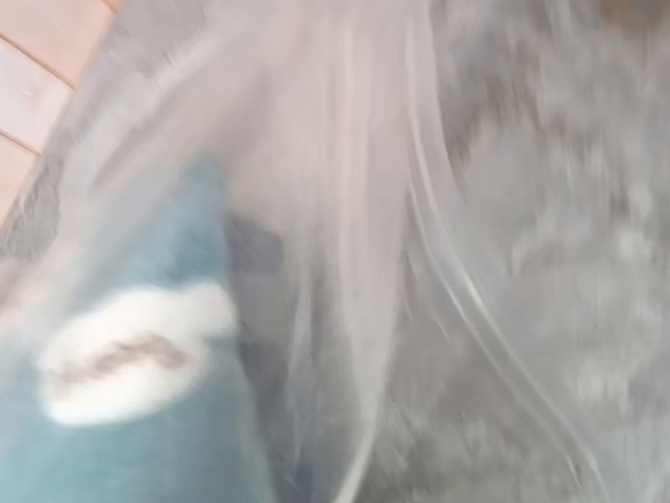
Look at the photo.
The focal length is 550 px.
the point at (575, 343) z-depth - 18cm
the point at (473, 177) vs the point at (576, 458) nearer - the point at (576, 458)
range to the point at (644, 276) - 18cm
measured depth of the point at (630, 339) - 18cm
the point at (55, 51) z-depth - 47cm
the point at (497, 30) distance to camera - 24cm
